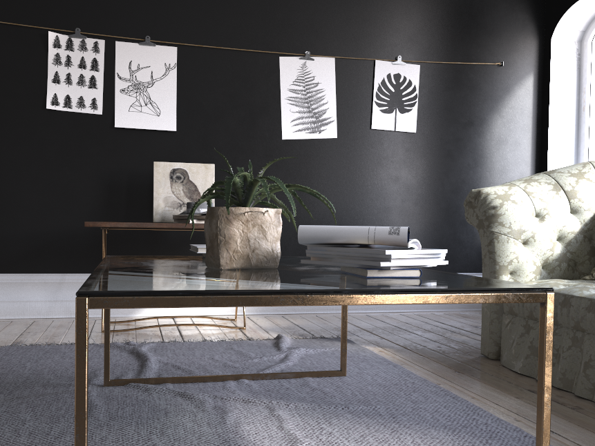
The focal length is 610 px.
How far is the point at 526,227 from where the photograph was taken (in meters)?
3.37

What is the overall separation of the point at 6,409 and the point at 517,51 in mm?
4966

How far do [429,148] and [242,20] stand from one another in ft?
6.15

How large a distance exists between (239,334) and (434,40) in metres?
3.06

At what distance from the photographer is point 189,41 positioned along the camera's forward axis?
4.74 metres

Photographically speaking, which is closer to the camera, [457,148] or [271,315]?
[271,315]

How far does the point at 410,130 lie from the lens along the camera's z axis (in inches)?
205

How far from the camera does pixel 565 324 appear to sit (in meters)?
2.80

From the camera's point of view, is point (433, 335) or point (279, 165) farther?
point (279, 165)

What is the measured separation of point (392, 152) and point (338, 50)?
0.94m

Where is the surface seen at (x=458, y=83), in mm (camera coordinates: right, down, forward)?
(1381, -1199, 5352)

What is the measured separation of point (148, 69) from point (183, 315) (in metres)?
1.88

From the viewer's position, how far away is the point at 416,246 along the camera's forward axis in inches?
72.0

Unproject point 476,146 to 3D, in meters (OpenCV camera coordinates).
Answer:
(1.55, -0.66, 5.40)

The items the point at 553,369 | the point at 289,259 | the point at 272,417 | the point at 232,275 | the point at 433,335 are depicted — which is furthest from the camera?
the point at 433,335

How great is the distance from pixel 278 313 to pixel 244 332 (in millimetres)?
896

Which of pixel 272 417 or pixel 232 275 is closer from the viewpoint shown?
pixel 232 275

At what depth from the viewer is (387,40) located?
5.18m

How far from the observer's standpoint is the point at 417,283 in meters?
1.52

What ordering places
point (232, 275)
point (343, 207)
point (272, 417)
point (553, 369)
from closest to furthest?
point (232, 275) → point (272, 417) → point (553, 369) → point (343, 207)

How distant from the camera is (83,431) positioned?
119 cm

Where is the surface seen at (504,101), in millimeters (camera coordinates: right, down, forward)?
(1809, -1067, 5470)

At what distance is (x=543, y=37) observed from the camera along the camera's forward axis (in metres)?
5.57
